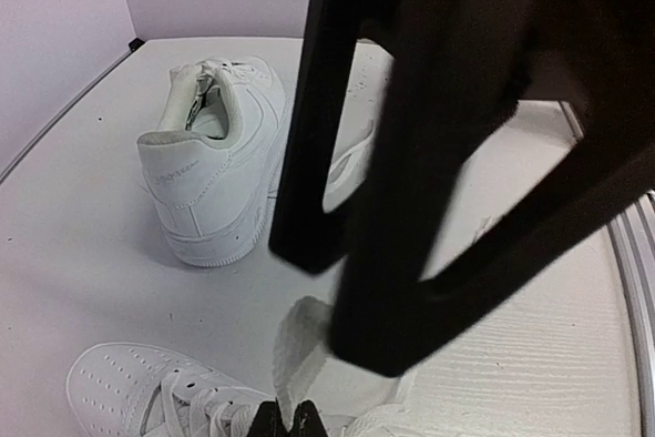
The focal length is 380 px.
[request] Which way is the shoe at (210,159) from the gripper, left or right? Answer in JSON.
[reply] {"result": "left"}
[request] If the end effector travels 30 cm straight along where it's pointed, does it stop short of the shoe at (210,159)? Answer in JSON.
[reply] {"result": false}
